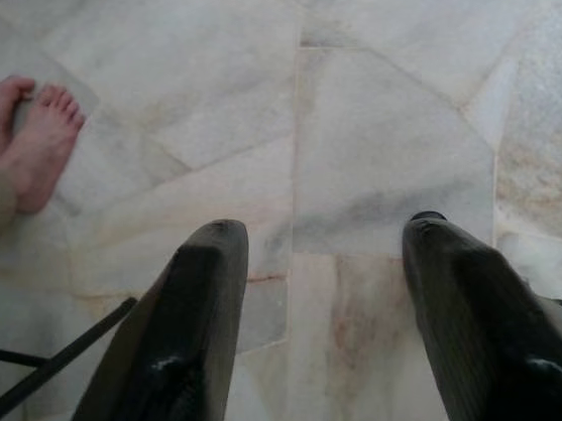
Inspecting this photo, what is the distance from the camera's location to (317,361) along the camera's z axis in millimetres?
673

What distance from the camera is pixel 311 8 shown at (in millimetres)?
684

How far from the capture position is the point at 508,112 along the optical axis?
2.034ft

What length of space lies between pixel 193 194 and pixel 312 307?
279mm

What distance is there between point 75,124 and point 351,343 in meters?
0.631

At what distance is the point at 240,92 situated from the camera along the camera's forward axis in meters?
0.705

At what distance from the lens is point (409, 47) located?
651mm

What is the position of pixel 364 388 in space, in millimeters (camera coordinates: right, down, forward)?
(135, 287, 660)

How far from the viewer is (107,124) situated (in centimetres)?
76.2

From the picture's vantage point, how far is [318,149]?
674 millimetres

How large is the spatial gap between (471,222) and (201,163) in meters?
0.452

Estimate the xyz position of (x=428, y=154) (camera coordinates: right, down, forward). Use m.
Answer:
(0.231, -0.087, 0.639)

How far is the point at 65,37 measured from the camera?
2.626 feet

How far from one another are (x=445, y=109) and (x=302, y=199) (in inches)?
10.55

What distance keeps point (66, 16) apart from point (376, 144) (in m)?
0.649

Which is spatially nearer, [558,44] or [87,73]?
[558,44]

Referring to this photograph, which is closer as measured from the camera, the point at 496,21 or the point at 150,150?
the point at 496,21

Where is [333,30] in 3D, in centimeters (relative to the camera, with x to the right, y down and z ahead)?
(8.7, -29.7, 67.6)

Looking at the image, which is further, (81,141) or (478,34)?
(81,141)

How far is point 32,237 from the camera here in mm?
828

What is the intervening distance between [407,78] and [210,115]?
0.333 metres
